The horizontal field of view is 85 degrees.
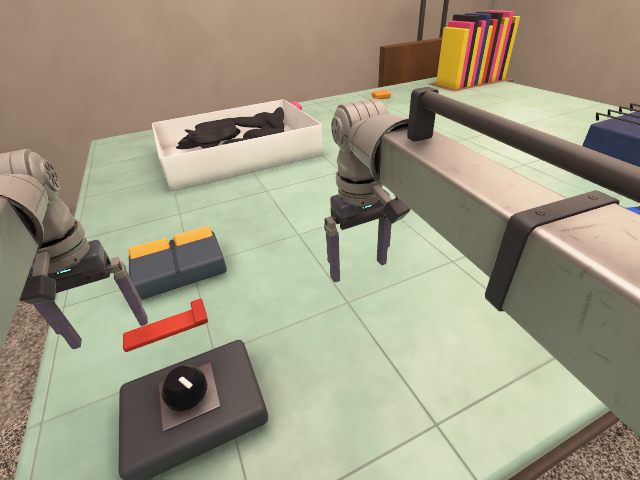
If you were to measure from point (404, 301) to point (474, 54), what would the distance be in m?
1.940

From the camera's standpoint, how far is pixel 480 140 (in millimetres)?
1484

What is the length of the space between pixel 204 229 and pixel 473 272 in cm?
69.4

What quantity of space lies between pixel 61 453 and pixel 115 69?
255.1 centimetres

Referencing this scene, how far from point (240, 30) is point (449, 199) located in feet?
9.267

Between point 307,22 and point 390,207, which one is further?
point 307,22

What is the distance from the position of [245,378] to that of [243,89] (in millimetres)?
2666

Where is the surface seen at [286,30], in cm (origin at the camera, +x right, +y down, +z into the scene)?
(-25.9, -162.2, 268.5)

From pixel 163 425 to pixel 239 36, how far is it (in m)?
2.743

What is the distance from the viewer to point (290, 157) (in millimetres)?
1391

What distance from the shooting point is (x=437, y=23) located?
3.181 meters

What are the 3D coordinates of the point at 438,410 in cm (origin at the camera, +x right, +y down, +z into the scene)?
(19.8, 28.4, 57.8)

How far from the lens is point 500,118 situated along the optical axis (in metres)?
0.239

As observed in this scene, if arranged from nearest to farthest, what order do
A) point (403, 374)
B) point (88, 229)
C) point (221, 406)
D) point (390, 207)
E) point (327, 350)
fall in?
point (390, 207) < point (221, 406) < point (403, 374) < point (327, 350) < point (88, 229)

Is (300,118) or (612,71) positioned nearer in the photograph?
(300,118)

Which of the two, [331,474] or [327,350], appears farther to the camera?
[327,350]

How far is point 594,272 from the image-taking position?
169mm

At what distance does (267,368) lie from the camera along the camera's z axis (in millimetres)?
660

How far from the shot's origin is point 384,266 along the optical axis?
0.873 metres

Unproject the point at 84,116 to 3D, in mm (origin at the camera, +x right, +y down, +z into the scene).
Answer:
(-1652, -866, 2433)

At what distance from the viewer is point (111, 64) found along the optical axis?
2344 mm

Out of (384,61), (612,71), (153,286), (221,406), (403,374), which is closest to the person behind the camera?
(221,406)

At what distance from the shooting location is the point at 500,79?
2.257m
